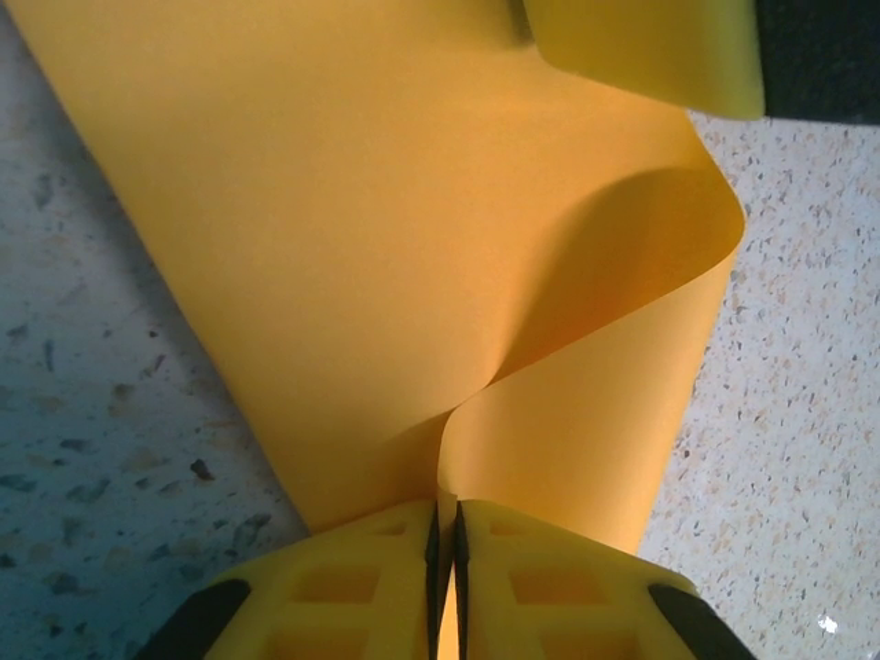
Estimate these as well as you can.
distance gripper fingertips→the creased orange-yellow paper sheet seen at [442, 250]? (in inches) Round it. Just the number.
2

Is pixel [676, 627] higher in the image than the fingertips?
no

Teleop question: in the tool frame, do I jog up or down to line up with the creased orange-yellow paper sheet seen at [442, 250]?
up

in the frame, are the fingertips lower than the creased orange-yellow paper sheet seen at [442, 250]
yes

